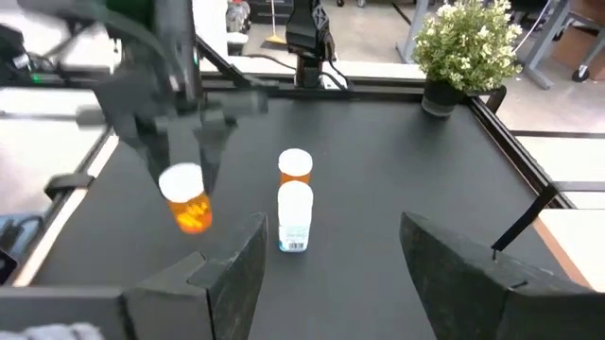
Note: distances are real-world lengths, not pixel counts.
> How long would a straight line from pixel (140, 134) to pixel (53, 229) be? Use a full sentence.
distance from pixel (140, 134) to pixel (53, 229) is roughly 22.5 cm
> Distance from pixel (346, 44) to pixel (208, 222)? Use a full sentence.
The distance of pixel (208, 222) from pixel (346, 44) is about 308.8 cm.
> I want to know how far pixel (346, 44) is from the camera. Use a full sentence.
Pixel (346, 44) appears at a camera distance of 307.7 cm.
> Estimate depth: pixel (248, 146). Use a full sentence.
From where the picture was taken, pixel (248, 146) is about 53.4 cm away.
